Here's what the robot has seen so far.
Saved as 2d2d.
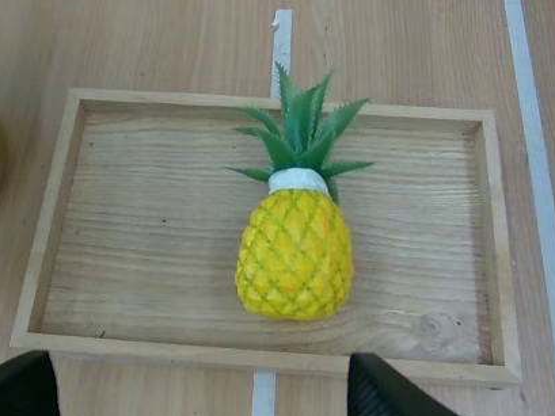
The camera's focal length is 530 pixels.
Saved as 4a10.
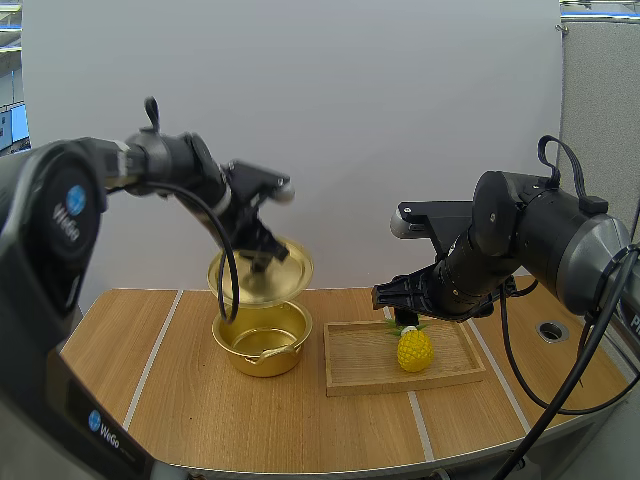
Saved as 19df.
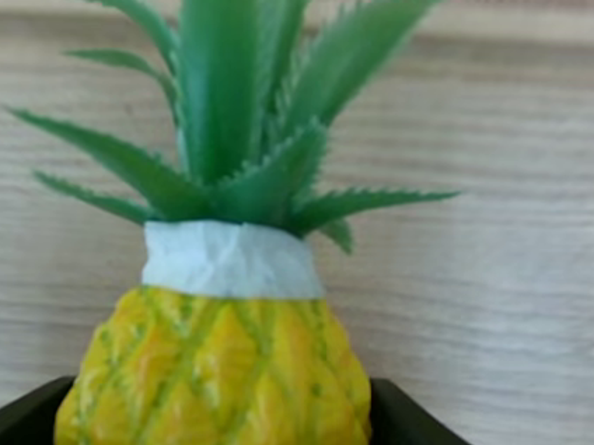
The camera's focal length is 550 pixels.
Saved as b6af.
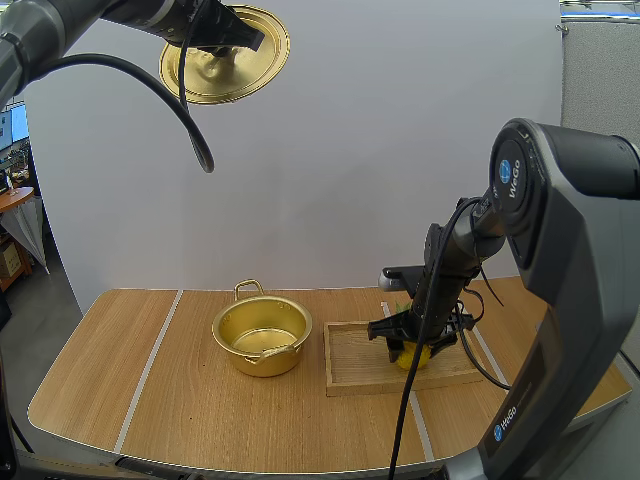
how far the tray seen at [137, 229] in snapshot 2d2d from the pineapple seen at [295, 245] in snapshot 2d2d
110 mm.
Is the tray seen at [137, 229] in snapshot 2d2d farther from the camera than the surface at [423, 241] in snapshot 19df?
Yes.
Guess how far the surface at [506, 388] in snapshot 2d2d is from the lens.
280 mm.
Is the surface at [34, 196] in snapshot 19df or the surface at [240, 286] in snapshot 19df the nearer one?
The surface at [240, 286] in snapshot 19df.
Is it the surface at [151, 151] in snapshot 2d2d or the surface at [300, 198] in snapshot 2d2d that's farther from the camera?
The surface at [151, 151] in snapshot 2d2d.
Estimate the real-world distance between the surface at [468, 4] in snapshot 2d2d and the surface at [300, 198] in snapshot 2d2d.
229 mm.
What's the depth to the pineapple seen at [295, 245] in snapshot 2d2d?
241 mm.
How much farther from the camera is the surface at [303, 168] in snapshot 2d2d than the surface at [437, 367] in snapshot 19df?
120 mm.
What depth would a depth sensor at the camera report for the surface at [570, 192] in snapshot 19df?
148 mm.
